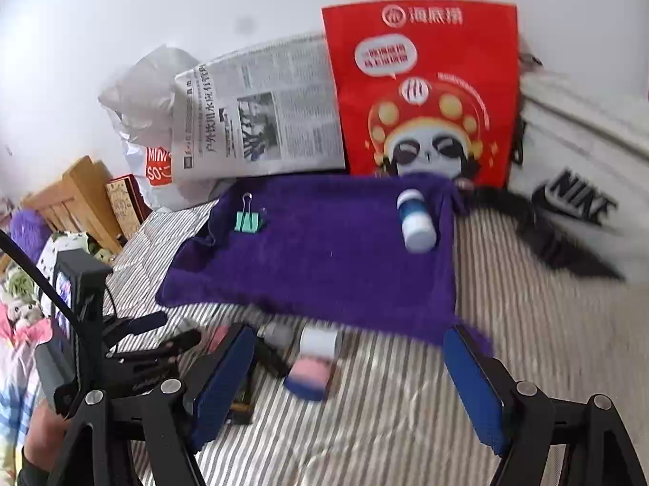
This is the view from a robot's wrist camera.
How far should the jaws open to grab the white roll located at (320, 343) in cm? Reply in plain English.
Roughly 3.5 centimeters.

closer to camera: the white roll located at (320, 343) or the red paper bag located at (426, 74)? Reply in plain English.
The white roll is nearer.

